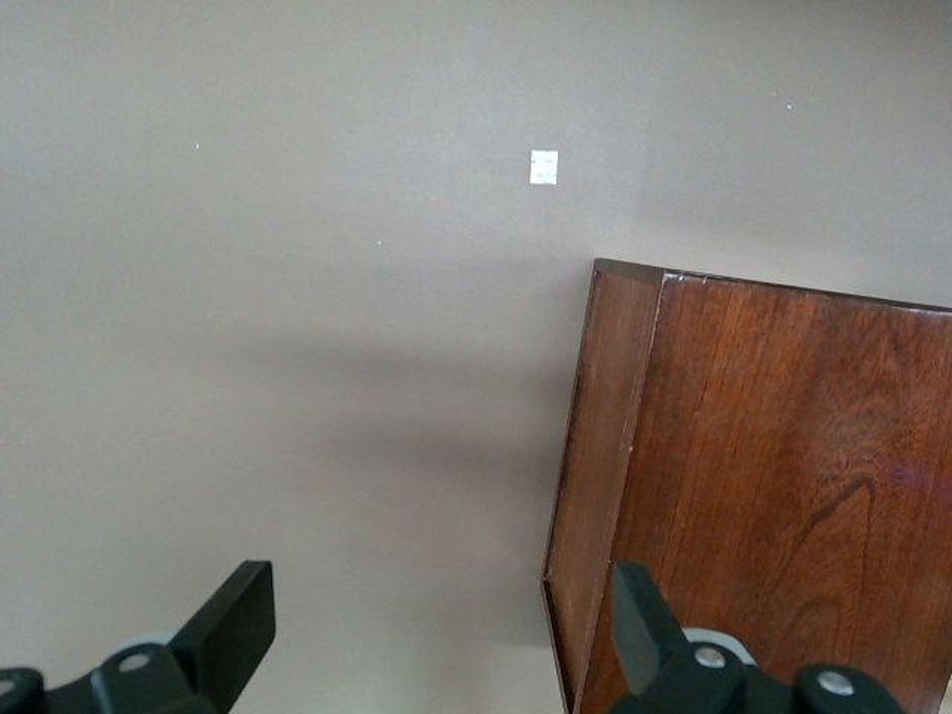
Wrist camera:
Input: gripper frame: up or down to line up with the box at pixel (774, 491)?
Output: Down.
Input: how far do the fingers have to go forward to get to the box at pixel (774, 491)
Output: 0.203 meters.
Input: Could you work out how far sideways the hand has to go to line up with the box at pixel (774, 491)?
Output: Right by 0.199 meters.
